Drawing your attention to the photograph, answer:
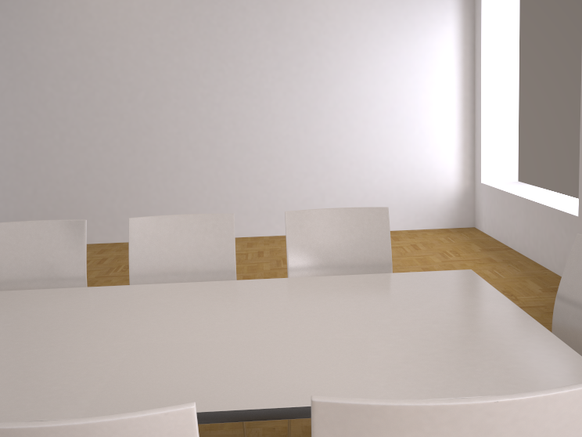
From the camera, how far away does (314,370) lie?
5.87 ft

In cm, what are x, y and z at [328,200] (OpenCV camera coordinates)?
(42, -20, 758)

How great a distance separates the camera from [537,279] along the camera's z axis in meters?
5.37

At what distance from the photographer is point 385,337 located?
202 cm

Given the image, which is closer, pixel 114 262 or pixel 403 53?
pixel 114 262

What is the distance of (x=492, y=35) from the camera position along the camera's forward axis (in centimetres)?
713

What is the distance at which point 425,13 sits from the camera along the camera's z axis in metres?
7.30

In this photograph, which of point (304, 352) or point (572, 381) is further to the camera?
point (304, 352)

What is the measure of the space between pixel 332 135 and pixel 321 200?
2.35 ft

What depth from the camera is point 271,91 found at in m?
7.37

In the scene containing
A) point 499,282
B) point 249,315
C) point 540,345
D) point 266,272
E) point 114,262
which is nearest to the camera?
point 540,345

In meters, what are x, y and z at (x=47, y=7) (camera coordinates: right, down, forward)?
(-2.52, -2.18, 7.15)

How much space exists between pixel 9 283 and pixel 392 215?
513 cm

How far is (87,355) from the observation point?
196cm

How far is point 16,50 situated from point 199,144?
83.4 inches

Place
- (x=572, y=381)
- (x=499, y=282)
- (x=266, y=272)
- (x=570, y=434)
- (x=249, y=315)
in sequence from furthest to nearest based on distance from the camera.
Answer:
(x=266, y=272)
(x=499, y=282)
(x=249, y=315)
(x=572, y=381)
(x=570, y=434)

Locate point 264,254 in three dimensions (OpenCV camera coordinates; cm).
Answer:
(-25, 35, 666)

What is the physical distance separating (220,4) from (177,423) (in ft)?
21.7

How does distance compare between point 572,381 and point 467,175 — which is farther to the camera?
point 467,175

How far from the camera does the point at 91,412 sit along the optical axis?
160 cm

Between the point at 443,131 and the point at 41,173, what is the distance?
4.34 meters

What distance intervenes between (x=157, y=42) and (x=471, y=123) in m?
3.46

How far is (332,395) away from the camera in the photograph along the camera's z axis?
1.64 metres
